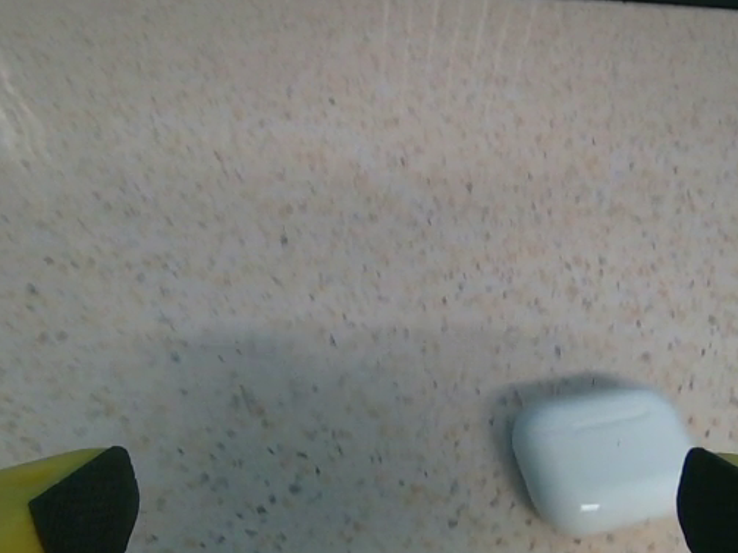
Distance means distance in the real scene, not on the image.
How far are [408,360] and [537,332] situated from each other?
0.06m

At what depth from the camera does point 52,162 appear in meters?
0.28

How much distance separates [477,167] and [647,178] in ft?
0.30

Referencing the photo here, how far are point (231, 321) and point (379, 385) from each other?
0.213 ft

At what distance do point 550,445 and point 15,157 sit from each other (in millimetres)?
279

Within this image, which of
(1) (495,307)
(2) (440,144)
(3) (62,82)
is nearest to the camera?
(1) (495,307)

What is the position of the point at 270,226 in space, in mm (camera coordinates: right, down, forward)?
(-44, -23, 263)

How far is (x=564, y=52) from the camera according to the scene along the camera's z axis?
36.2cm

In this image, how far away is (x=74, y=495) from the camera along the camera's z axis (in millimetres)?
81

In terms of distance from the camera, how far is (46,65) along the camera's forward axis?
1.099 ft

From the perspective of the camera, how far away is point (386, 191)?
0.28 m

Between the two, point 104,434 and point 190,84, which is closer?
point 104,434

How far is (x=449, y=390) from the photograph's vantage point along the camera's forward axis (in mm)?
214

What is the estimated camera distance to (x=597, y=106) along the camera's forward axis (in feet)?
1.07

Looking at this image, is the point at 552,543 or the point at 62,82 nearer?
the point at 552,543

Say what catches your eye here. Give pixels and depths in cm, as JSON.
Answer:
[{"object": "rounded white plastic charging case", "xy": [603, 456], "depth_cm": 17.9}]

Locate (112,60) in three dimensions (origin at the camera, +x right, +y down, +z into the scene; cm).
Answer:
(-15.0, -12.6, 33.9)

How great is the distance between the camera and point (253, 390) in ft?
0.70
